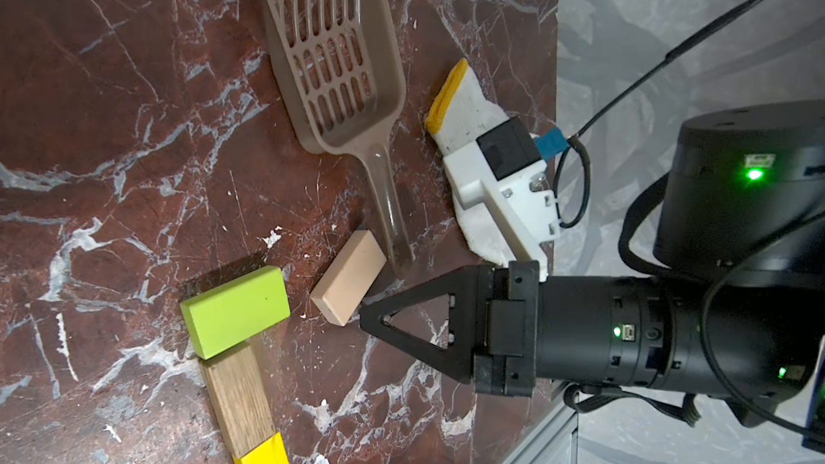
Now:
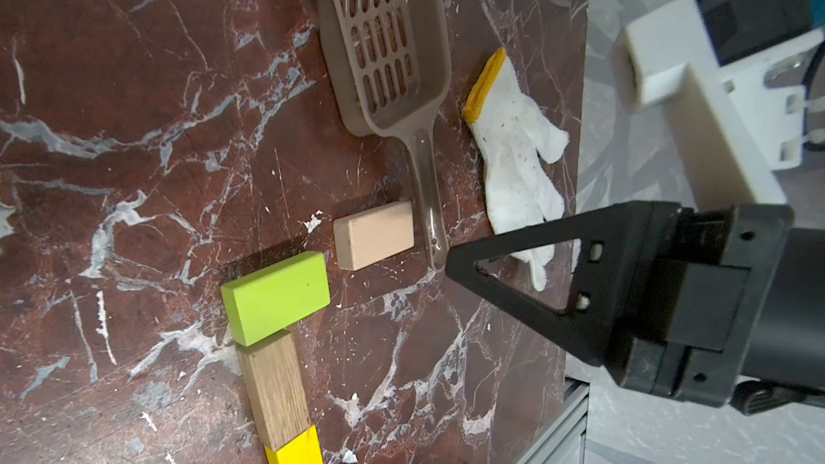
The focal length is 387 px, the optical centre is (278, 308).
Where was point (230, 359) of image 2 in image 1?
[192, 371]
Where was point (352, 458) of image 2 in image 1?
[324, 462]
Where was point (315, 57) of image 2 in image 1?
[267, 82]
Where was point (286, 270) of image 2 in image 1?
[244, 285]
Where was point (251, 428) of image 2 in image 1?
[218, 437]
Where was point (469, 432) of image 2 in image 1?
[448, 434]
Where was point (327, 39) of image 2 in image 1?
[277, 65]
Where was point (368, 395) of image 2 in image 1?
[338, 401]
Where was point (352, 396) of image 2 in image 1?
[321, 402]
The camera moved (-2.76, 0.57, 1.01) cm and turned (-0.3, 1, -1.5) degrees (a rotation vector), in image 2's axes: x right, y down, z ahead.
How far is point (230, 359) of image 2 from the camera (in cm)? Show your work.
Same point in image 1: (192, 371)
Lens distortion: small
Corrected for the turn = (192, 371) rotated by (0.3, -1, 1.5) degrees = (183, 367)
Shift in x = 183 - 230 = -47 px
Pixels from centre = 183 - 278 = -95 px
Depth = (focal length × move right - pixels from centre × move ahead) / shift = (387 × (-2.76) - (-95) × 1.01) / (-47) = (-1068.12 - (-95.95)) / (-47) = -972.17 / (-47) = 20.7 cm
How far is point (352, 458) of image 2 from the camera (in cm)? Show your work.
Same point in image 1: (324, 462)
Lens distortion: small, but non-square pixels can throw off triangulation
Estimated depth ≈ 28.5 cm
